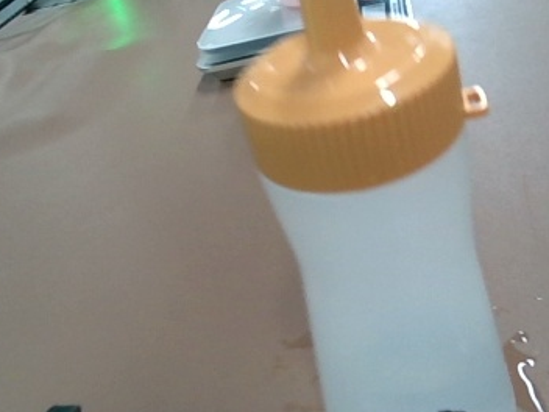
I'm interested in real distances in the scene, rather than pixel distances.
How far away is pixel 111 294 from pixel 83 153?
8.10 inches

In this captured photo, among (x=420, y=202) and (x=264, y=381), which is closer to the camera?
(x=420, y=202)

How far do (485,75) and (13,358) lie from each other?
37.0cm

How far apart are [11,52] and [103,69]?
10.51 inches

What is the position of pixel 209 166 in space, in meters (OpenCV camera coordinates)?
(-0.047, -0.030, 0.450)

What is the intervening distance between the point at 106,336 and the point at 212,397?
8.4cm

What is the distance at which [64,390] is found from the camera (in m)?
0.308

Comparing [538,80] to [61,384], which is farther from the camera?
[538,80]

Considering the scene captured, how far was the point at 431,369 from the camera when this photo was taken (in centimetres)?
16.8

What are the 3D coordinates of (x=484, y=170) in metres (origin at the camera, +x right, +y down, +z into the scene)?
(0.125, -0.021, 0.354)

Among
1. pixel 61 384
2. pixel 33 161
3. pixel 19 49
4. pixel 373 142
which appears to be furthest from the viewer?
pixel 19 49

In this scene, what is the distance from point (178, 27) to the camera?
75.6cm

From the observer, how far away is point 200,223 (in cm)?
39.4

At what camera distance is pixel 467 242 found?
0.154 meters

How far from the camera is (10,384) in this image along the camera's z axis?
322 mm

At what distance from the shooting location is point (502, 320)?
264 millimetres

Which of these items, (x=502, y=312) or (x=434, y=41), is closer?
(x=434, y=41)

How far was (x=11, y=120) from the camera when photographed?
64.7 centimetres

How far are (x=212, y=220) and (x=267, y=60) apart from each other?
9.92 inches

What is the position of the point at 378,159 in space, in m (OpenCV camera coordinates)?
(0.022, -0.010, 0.128)

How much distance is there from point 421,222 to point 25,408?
0.249 metres

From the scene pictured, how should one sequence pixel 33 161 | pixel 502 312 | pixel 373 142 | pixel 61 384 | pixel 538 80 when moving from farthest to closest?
pixel 33 161 > pixel 538 80 > pixel 61 384 > pixel 502 312 > pixel 373 142

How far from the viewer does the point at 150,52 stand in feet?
2.311
